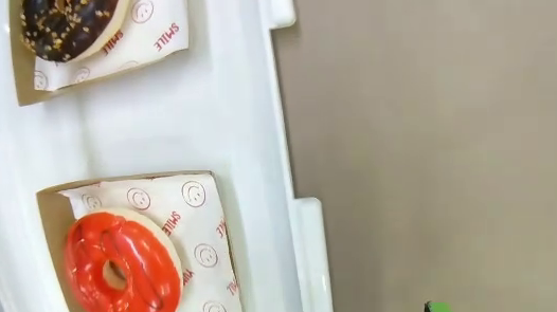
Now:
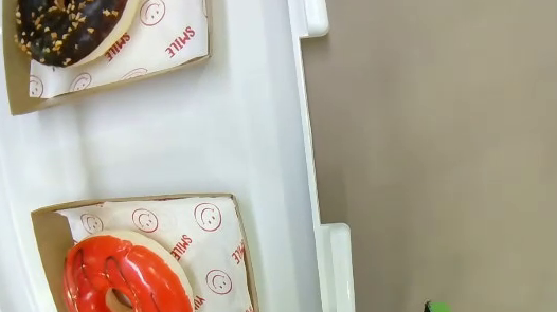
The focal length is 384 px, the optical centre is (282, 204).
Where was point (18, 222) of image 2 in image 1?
[25, 206]
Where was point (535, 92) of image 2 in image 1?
[503, 71]
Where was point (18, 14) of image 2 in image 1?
[23, 16]
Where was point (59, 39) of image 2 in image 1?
[59, 38]
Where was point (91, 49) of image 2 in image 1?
[87, 45]
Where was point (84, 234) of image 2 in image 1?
[84, 212]
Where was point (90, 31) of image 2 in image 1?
[86, 30]
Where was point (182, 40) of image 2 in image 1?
[168, 35]
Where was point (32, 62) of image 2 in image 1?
[36, 59]
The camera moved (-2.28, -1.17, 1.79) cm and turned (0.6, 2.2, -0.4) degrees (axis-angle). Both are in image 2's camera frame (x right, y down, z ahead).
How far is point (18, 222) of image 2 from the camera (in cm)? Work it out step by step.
Same point in image 1: (25, 206)
Lens distortion: too large to triangulate
Depth ≈ 25.0 cm
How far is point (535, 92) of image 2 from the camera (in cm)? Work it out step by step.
Same point in image 1: (503, 71)
Lens distortion: too large to triangulate
Depth ≈ 19.1 cm
